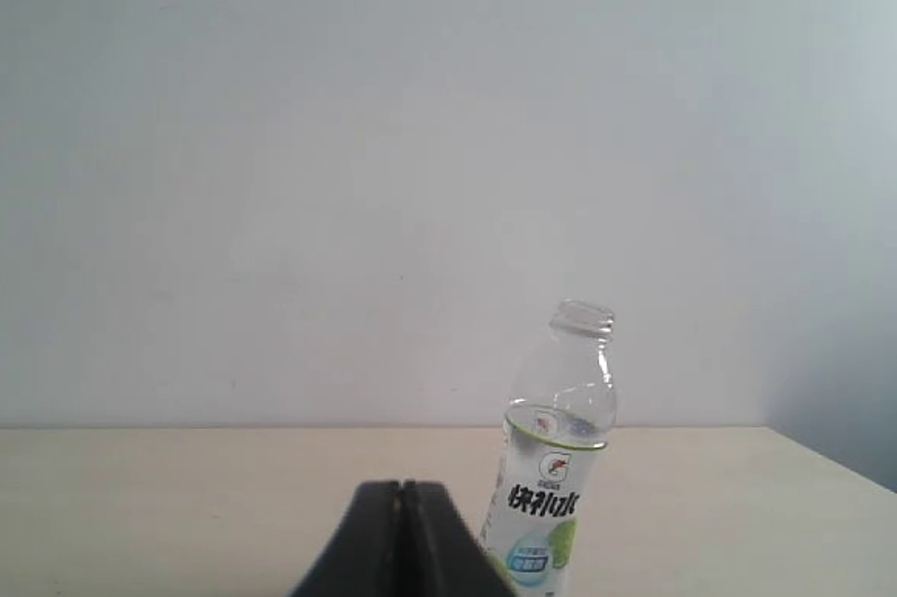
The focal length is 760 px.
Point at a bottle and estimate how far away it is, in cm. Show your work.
Location: (559, 420)
Opposite edges: (505, 444), (590, 469)
Size in pixels = √((590 − 505)² + (469 − 444)²) = 89 px
Actual size ≈ 5.5 cm
Distance = focal length × actual size ÷ size in pixels = 760 × 5.5 ÷ 89 = 47.0 cm
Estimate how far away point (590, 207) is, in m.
0.790
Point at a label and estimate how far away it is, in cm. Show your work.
Location: (531, 520)
Opposite edges: (491, 500), (577, 521)
Size in pixels = √((577 − 491)² + (521 − 500)²) = 89 px
Actual size ≈ 5.7 cm
Distance = focal length × actual size ÷ size in pixels = 760 × 5.7 ÷ 89 = 48.7 cm
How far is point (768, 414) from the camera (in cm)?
101.6
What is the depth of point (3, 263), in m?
0.599
